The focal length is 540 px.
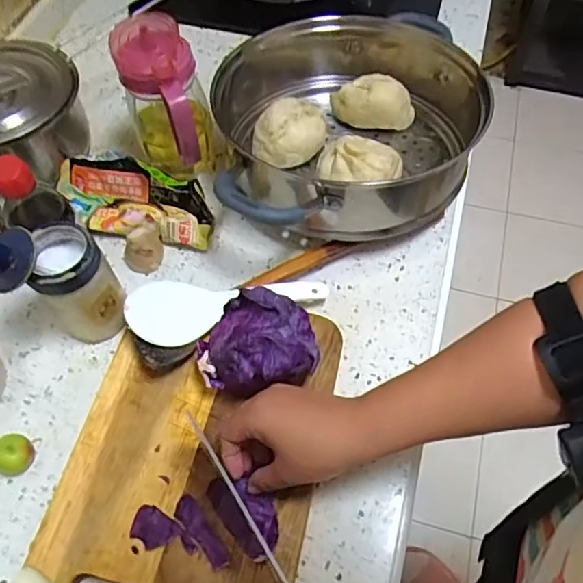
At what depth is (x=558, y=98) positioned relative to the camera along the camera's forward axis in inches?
78.06

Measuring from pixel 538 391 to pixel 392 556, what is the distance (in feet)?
0.643

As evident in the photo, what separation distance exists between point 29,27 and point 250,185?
1.403 feet

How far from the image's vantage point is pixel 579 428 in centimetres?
30.2

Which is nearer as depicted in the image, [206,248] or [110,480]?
[110,480]

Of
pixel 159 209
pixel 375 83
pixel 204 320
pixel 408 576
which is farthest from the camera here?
pixel 408 576

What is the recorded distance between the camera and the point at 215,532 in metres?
0.413

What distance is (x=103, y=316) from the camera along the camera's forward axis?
48.8 cm

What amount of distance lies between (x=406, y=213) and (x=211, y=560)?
15.63 inches

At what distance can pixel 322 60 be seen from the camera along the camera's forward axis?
69.6 centimetres

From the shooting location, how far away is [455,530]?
1.167 metres

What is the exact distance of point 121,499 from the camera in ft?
1.406

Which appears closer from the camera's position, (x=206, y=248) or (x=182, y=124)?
(x=182, y=124)

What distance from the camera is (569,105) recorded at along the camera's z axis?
77.74 inches

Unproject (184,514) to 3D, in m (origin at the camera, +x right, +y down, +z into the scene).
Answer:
(-0.084, 0.175, 0.420)

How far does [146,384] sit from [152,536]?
127 mm

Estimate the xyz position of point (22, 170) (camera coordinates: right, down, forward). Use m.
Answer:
(-0.231, -0.103, 0.458)

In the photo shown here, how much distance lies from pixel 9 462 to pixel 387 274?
0.389 metres

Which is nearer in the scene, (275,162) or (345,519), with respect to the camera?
(345,519)

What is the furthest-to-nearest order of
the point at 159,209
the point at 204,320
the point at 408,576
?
the point at 408,576 → the point at 159,209 → the point at 204,320

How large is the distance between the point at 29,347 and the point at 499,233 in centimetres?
144.3

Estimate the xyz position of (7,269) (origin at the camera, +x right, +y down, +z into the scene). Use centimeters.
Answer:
(-21.5, -1.6, 40.4)

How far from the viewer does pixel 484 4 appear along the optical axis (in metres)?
0.819
